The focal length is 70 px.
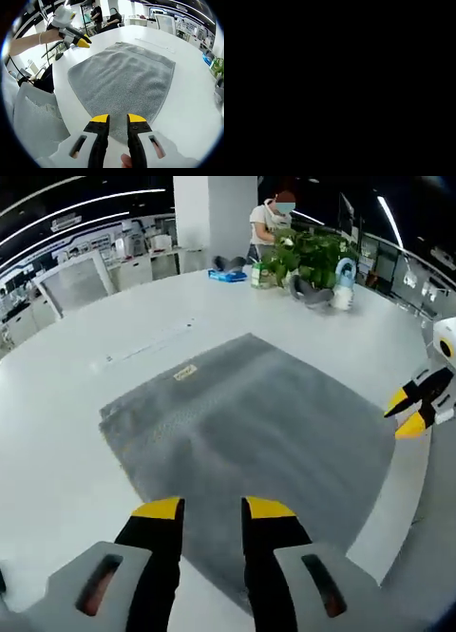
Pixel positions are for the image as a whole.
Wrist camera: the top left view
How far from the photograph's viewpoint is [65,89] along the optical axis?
237 mm

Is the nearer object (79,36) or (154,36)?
(79,36)

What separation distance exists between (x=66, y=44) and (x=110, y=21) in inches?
77.02

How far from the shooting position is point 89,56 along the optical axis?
14.05 inches

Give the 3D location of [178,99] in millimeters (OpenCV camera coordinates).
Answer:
(182, 52, 156)

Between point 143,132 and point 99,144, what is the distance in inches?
1.79

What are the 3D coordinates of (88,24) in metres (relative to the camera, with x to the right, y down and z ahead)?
(-0.878, -1.869, 1.744)

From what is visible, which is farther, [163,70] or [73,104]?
[163,70]

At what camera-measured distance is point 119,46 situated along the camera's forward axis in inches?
14.88

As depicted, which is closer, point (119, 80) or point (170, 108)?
point (170, 108)

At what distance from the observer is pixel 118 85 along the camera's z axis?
0.699 feet

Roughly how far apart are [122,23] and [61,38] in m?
2.150

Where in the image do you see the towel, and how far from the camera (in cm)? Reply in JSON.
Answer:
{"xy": [122, 76], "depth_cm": 23.1}

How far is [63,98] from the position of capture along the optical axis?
0.212 m

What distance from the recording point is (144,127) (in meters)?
0.070

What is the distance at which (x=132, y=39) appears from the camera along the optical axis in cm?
43.5

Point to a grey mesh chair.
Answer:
(37, 119)

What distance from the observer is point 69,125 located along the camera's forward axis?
15.4cm

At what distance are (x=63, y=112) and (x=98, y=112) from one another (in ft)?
0.419
